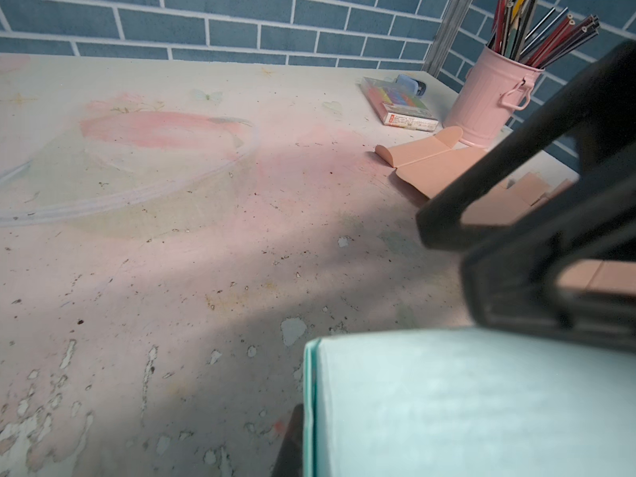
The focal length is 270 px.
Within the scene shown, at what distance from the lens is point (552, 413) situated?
0.188 ft

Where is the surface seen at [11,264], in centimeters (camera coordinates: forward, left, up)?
(18.2, 21.2, -1.6)

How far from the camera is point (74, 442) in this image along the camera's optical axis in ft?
0.42

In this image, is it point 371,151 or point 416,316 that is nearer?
point 416,316

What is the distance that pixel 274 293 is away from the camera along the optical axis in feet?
0.69

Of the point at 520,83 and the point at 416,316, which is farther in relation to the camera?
the point at 520,83

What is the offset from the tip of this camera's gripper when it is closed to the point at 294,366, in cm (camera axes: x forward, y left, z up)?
(8.7, 1.4, -2.3)

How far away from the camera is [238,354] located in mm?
174

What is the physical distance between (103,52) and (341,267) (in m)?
0.49

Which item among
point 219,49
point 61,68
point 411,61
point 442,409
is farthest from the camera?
point 411,61

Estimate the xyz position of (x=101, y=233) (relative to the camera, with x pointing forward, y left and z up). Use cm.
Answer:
(21.2, 17.3, 0.3)

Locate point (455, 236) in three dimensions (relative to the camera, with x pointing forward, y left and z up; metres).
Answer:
(0.104, -0.053, 0.000)

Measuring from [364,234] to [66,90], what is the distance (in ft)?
1.27

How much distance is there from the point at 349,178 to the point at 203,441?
28.0cm

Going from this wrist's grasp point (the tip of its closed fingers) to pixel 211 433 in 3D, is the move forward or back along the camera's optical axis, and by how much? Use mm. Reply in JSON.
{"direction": "forward", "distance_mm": 53}

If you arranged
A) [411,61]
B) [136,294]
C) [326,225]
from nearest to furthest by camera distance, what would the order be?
[136,294] → [326,225] → [411,61]

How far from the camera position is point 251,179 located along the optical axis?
0.30 m

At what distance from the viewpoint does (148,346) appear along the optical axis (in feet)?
0.54

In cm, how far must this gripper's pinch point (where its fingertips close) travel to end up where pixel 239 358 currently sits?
9.8

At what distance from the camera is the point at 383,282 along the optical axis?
0.24 metres

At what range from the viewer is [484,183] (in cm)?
9.8

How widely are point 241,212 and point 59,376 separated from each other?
16.7 centimetres

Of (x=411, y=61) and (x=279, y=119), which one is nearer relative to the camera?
(x=279, y=119)

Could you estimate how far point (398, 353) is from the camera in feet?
0.22

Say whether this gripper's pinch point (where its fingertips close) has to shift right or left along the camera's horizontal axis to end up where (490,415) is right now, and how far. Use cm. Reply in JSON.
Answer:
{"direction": "right", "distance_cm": 4.0}

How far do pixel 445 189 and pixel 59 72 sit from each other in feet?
1.58

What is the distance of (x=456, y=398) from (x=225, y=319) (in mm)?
162
